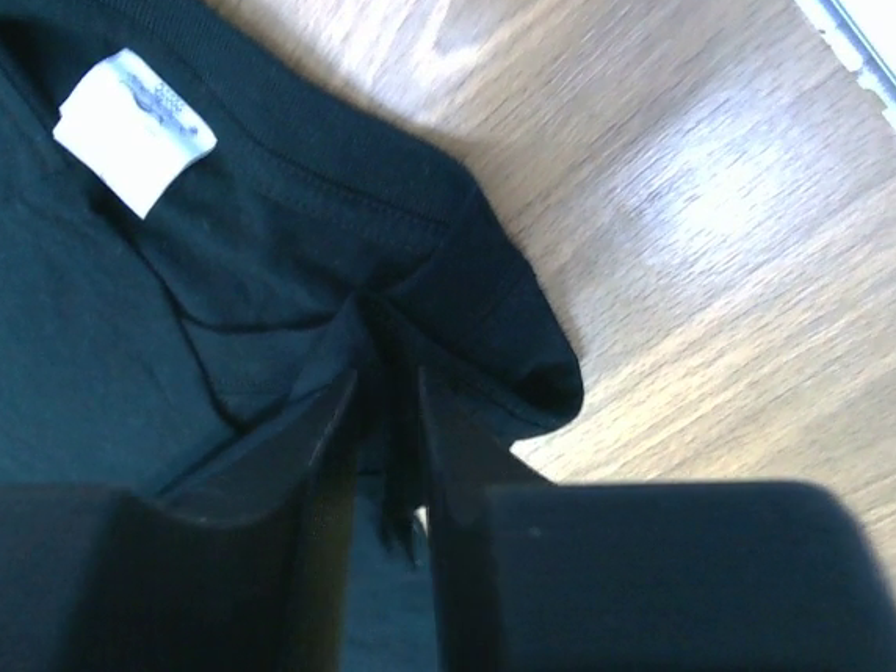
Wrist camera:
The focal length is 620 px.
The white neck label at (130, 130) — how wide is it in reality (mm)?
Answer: ~31 mm
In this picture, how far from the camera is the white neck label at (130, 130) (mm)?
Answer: ~147 mm
